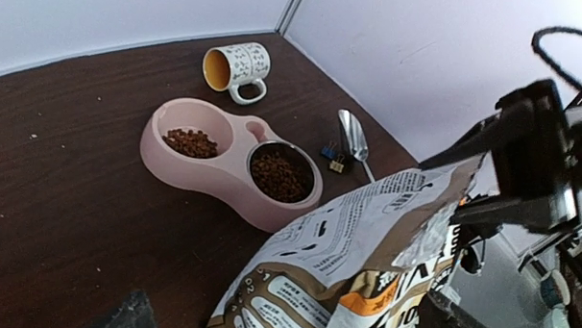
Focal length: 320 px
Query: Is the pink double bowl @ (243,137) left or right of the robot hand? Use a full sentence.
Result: The side of the gripper that the pink double bowl @ (243,137) is on is the left.
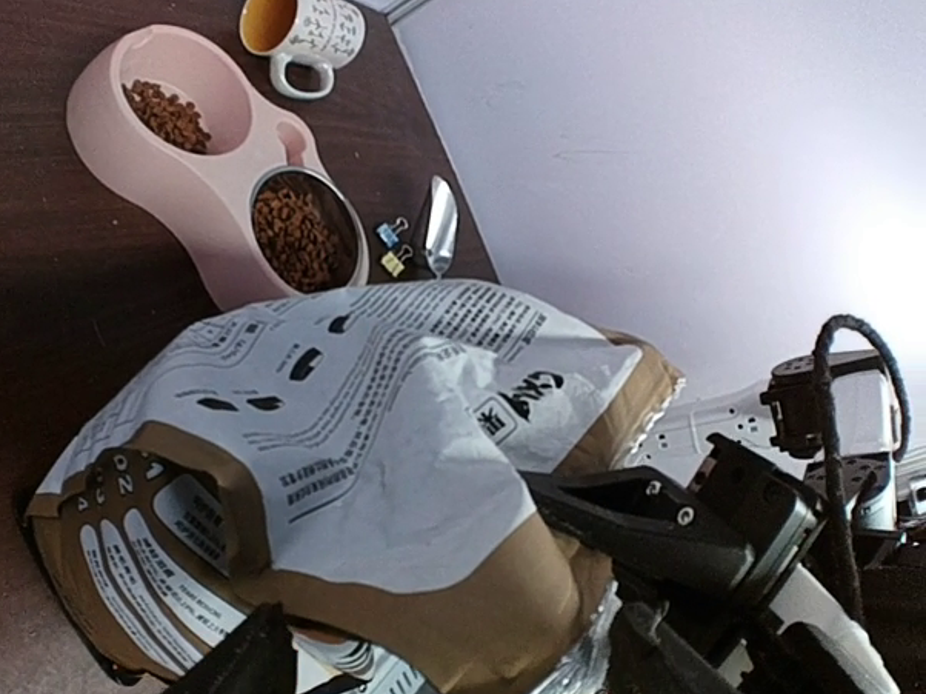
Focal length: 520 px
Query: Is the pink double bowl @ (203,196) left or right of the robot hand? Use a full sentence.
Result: The side of the gripper that the pink double bowl @ (203,196) is on is the left.
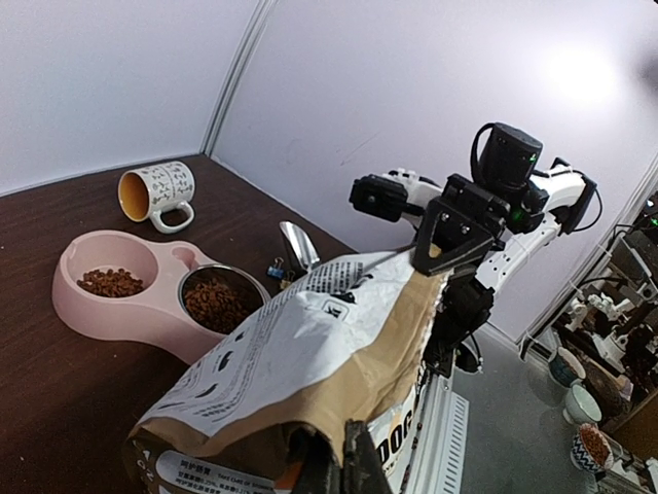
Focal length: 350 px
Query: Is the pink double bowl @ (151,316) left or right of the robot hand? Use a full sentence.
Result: The side of the gripper that the pink double bowl @ (151,316) is on is the left.
